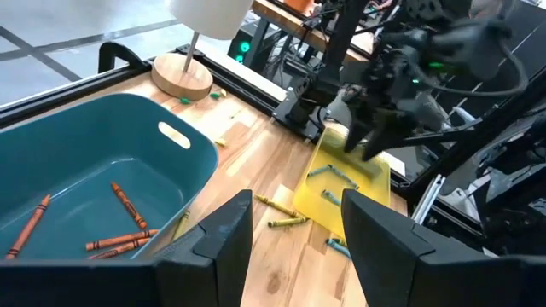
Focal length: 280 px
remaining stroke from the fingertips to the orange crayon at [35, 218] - 193 mm.
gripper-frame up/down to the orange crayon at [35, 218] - Down: 133 mm.
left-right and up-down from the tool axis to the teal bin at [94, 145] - Left: 277 mm and down: 68 mm.
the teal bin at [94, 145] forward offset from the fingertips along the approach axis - 287 mm.
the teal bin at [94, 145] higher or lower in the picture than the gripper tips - Higher.
